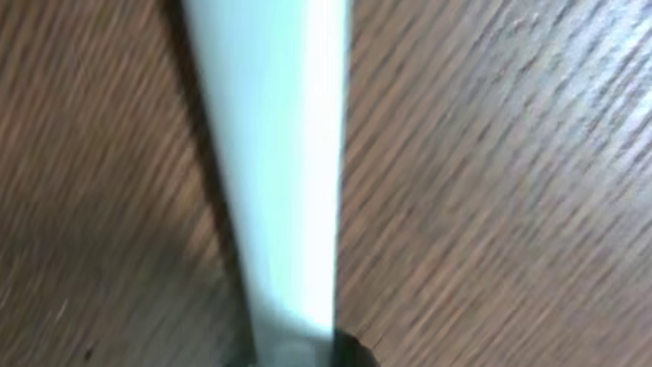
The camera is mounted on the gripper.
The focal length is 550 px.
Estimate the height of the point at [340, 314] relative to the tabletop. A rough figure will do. 0 centimetres
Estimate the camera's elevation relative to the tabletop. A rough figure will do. 8 centimetres
